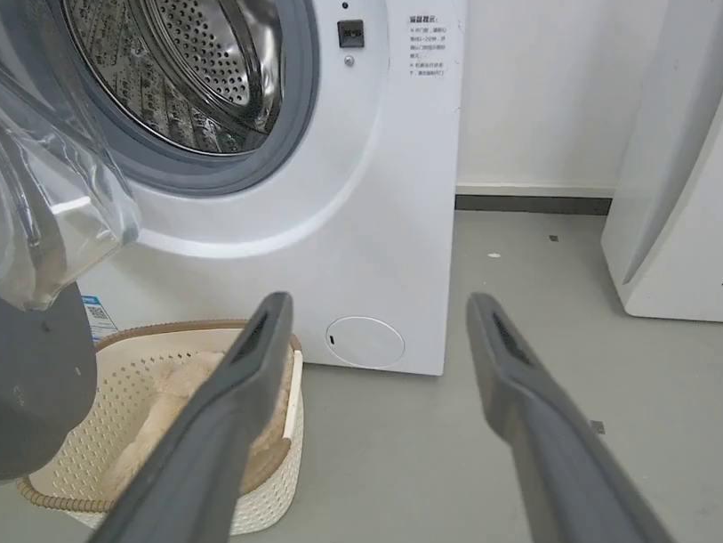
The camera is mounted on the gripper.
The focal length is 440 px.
How far away from the viewer does pixel x=118, y=368 sit? Use centimeters. -> approximately 60.3 cm
what depth is the white wall near x=542, y=71 at
Use centimeters. -> approximately 80.9 cm
Camera-to-pixel x=172, y=22 range? Use centimeters. -> approximately 75.3 cm
What's the z-distance of pixel x=226, y=206 from the camera? Use centimeters. -> approximately 53.9 cm
Camera distance of pixel x=654, y=158? Use centimeters. -> approximately 62.6 cm
How far off is pixel x=320, y=482 from whoever took this picture? Use centimeters. -> approximately 56.6 cm
Depth estimate for pixel x=118, y=311, please. Use centimeters. -> approximately 68.9 cm
